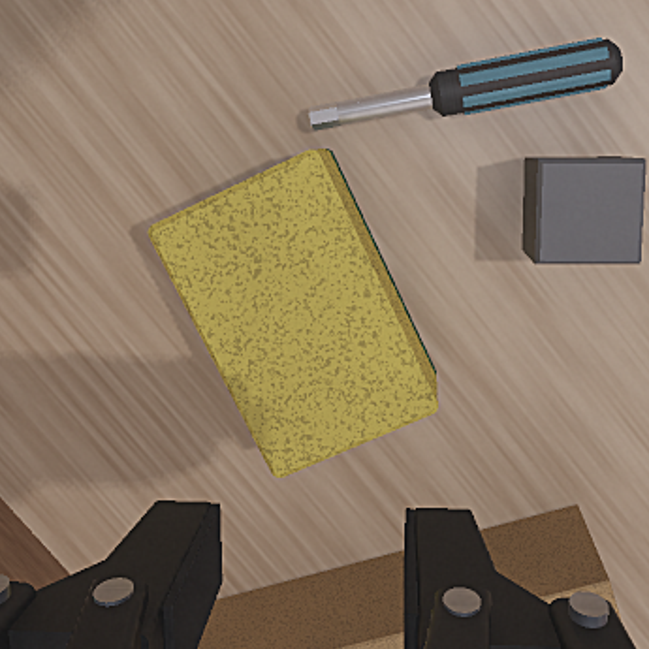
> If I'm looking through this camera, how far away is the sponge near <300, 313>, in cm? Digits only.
22.8
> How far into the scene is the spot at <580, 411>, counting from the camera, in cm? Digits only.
26.1
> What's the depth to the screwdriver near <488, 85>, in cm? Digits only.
22.2
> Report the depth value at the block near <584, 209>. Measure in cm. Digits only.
21.1
